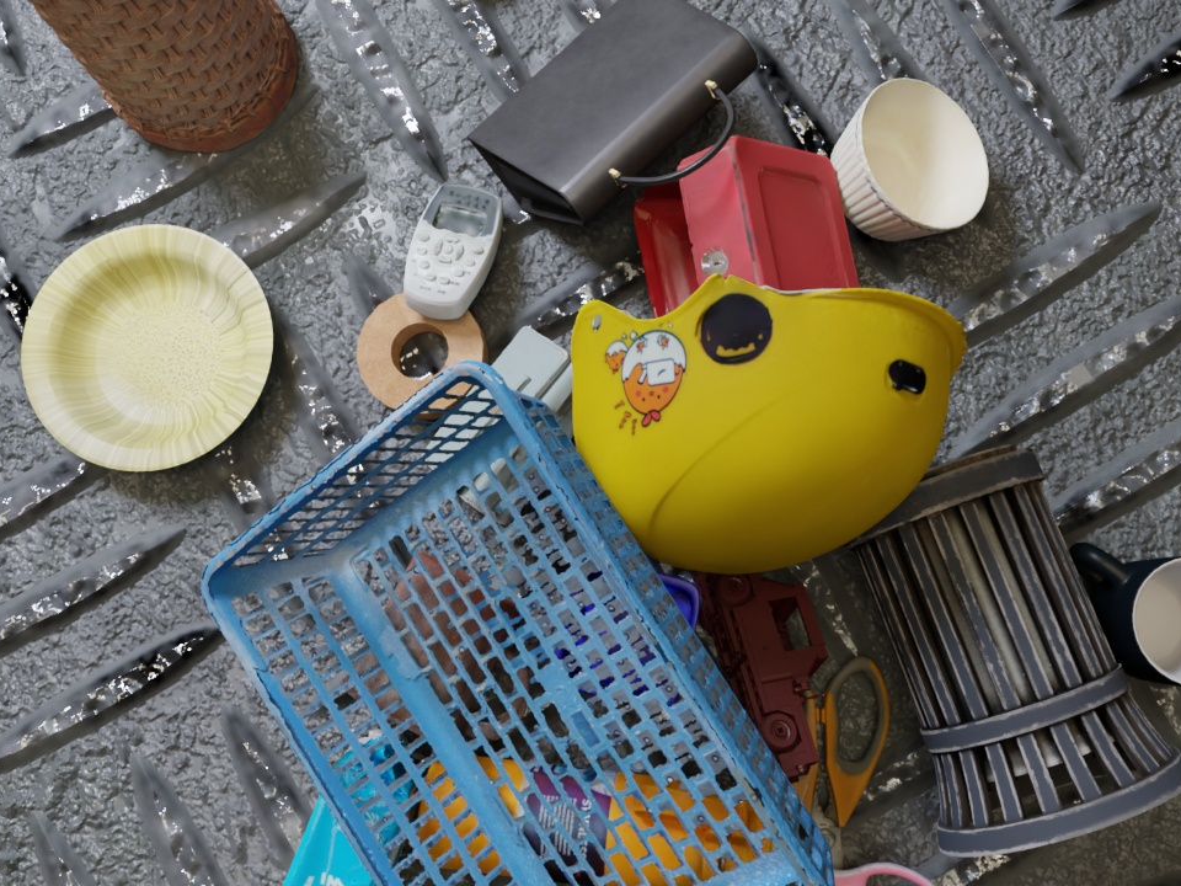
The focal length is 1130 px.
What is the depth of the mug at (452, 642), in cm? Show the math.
Opposite edges: (416, 553), (529, 720)
True span parallel to the image plane ≈ 13.9 cm
Apparent span = √((529 - 416)² + (720 - 553)²) = 202 px
Depth = focal length × true span / apparent span = 1130 × 13.9 / 202 = 77.8 cm
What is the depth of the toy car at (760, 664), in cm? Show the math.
Opposite edges: (700, 573), (796, 779)
True span parallel to the image plane ≈ 15.5 cm
Apparent span = √((796 - 700)² + (779 - 573)²) = 227 px
Depth = focal length × true span / apparent span = 1130 × 15.5 / 227 = 77.2 cm
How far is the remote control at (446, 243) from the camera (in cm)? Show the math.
Opposite edges: (475, 187), (429, 318)
True span parallel to the image plane ≈ 10.3 cm
Apparent span = √((475 - 429)² + (318 - 187)²) = 139 px
Depth = focal length × true span / apparent span = 1130 × 10.3 / 139 = 83.7 cm
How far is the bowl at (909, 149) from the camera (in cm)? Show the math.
Opposite edges: (903, 77), (903, 240)
True span parallel to the image plane ≈ 11.9 cm
Apparent span = 240 - 77 = 163 px
Depth = focal length × true span / apparent span = 1130 × 11.9 / 163 = 82.5 cm
